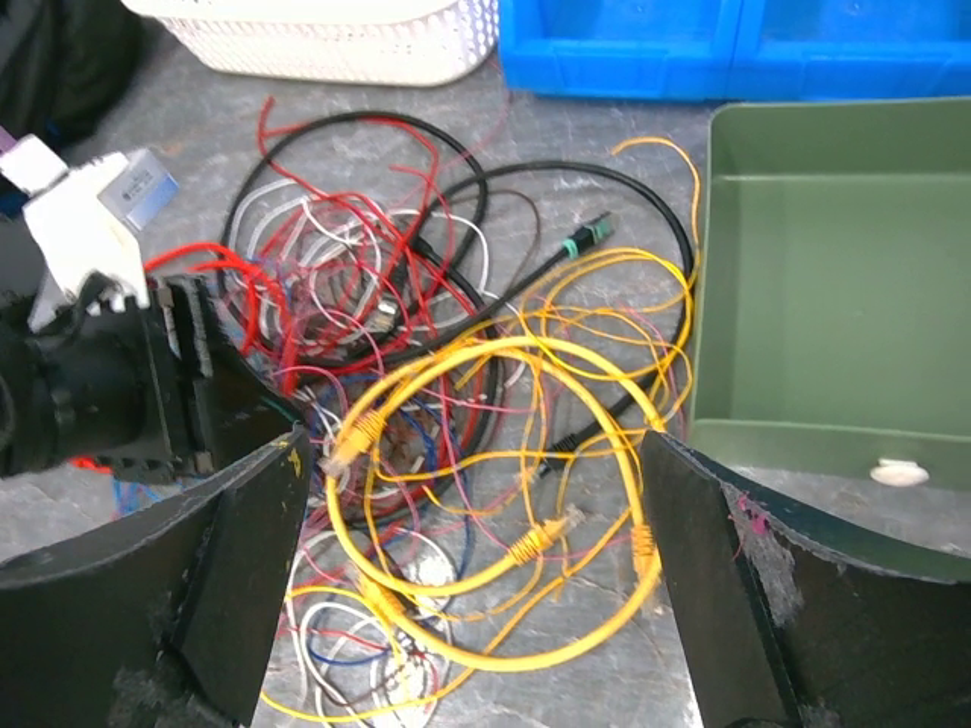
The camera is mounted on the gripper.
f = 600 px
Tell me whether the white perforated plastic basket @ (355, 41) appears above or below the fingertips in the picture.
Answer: Above
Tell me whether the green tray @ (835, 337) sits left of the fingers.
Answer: No
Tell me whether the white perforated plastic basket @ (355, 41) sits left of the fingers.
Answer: Yes
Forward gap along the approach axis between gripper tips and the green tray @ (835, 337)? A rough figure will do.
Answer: 14 centimeters
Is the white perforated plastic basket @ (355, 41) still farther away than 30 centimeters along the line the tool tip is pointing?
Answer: Yes
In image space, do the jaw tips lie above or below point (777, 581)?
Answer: Above
